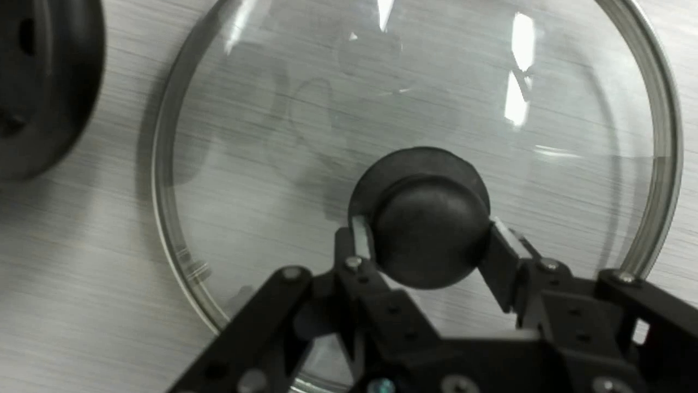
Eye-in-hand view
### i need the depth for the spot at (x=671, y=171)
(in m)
0.183 meters.

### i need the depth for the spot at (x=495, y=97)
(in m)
0.189 meters.

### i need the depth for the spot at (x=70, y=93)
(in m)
0.100 meters.

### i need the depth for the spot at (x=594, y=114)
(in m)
0.189 meters.

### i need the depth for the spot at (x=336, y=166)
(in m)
0.196 meters.

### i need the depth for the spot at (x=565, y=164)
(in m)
0.194 meters.

